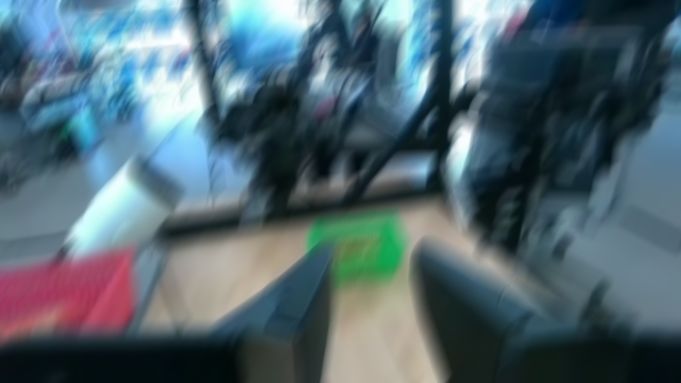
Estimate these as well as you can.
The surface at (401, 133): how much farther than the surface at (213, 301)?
7.5 in
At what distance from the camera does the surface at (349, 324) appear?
18.9 in
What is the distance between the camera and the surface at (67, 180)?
136.4 in
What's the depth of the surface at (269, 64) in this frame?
44.4 in
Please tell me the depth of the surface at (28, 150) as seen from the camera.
160.6 in
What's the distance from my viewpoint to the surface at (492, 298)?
2.7 in
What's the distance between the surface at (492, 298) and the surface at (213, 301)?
21.6 in
